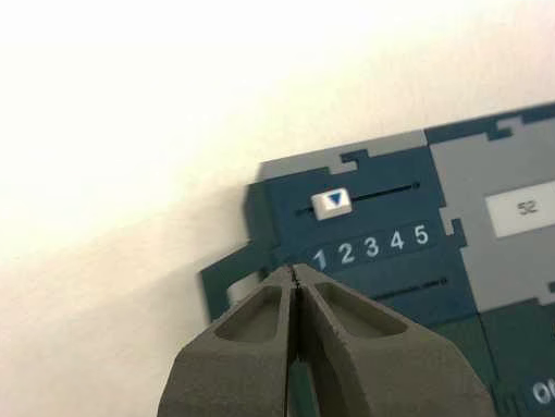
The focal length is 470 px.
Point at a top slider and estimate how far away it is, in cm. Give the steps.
Location: (333, 203)
Edge pixels: (314, 208), (350, 199)
Size in the image = √((350 − 314)² + (208 − 199)²) = 37 px
Physical size ≈ 2.0 cm
Distance = focal length × physical size / size in the image = 470 × 2.0 / 37 = 25.4 cm
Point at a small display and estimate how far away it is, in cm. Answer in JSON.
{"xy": [528, 209], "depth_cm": 27.1}
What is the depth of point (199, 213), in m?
0.340
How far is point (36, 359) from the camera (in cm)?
31.5
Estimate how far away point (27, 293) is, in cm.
32.1
